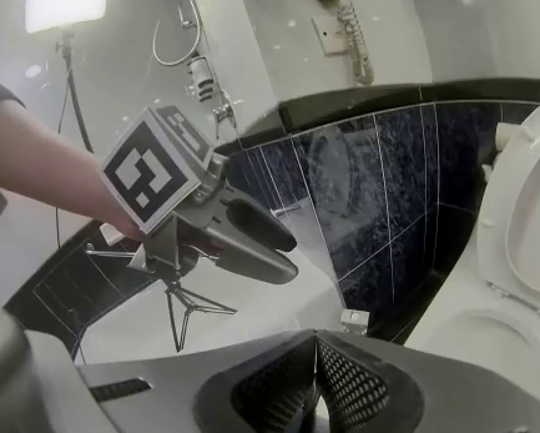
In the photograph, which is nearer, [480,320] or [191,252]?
[191,252]

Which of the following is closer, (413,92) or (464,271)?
(464,271)

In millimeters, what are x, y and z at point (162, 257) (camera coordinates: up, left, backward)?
(-33, 91, -153)

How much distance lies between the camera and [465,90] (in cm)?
31.6

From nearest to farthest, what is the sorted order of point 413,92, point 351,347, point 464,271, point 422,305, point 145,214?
point 351,347
point 145,214
point 464,271
point 413,92
point 422,305

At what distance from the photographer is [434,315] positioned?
0.294 m

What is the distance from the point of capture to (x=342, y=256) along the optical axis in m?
0.466

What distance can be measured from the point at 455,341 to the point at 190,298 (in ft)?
3.123

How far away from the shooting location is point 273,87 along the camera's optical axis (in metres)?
0.308

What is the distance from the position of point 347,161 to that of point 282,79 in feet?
0.708

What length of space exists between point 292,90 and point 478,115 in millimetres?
564

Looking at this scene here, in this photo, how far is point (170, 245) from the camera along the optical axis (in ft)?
0.485

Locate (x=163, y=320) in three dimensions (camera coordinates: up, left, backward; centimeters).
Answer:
(-47.0, 52.4, -80.5)

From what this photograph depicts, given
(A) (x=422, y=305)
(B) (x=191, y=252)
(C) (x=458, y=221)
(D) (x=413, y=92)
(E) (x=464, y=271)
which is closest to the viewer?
(B) (x=191, y=252)

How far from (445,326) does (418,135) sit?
0.551 m

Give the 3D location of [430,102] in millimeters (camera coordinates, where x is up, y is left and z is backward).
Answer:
(391, -494, -424)

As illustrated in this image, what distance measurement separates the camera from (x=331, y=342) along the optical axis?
0.082 metres

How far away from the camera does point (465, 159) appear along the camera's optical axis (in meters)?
0.408

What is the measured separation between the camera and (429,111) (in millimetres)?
434

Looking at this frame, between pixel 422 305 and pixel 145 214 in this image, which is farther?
pixel 422 305

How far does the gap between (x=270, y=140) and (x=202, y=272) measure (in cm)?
81.5

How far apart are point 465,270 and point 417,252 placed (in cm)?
29.5

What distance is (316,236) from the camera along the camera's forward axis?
1.523ft
